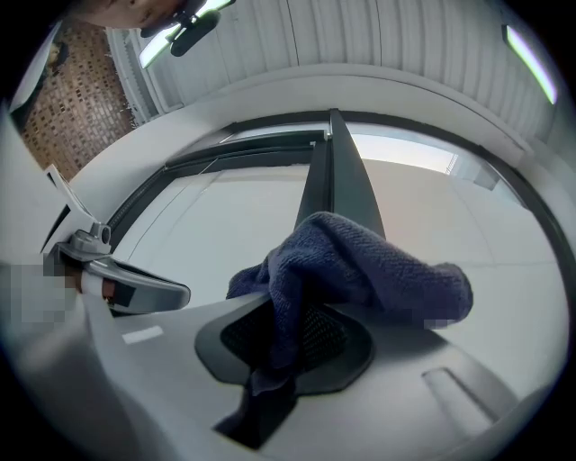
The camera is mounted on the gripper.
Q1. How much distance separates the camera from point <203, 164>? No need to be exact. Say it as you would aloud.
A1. Four hundred eighty-three millimetres

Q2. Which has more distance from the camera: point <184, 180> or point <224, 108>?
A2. Point <224, 108>

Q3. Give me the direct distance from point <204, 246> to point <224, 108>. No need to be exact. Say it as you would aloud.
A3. One thousand three hundred eighty-five millimetres

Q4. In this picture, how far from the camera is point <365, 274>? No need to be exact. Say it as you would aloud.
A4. Seventy-four millimetres

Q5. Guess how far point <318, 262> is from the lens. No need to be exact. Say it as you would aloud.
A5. Eighty millimetres

